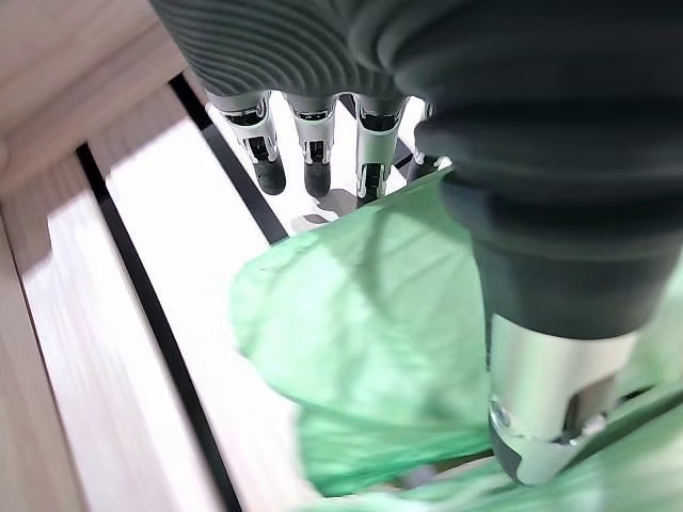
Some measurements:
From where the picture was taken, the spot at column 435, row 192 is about 14.6 cm away.
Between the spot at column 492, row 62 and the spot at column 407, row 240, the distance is 10.4 cm.
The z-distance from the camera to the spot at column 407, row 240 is 15.0 cm.
